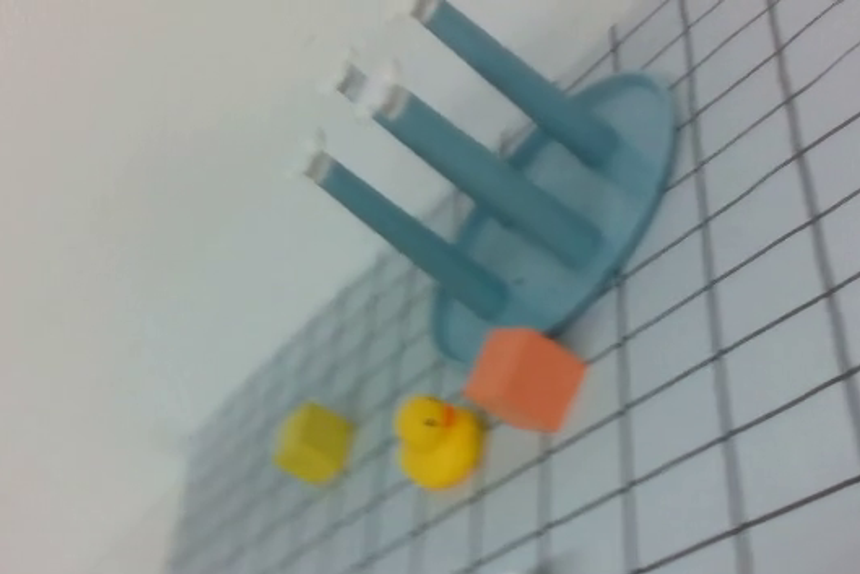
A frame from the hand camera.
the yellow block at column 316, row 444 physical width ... 1.8 in
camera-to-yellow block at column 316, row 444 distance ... 24.0 in
